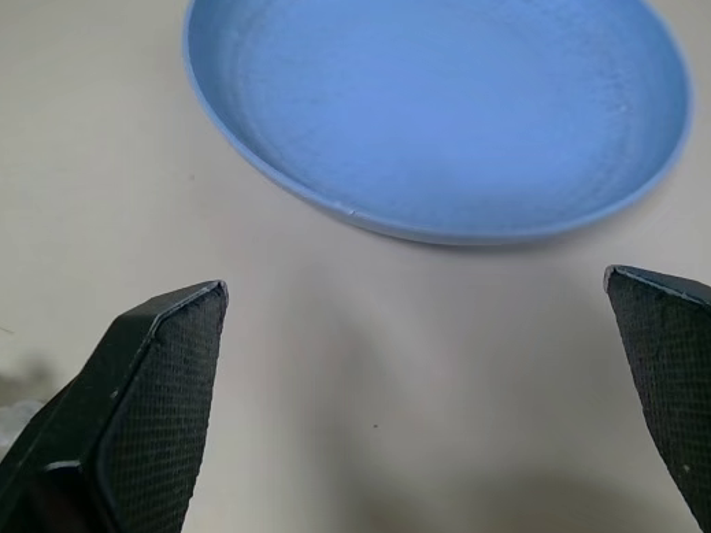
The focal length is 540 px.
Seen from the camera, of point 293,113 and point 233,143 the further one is point 293,113.
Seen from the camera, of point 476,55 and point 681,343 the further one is point 476,55.
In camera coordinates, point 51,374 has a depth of 15cm.
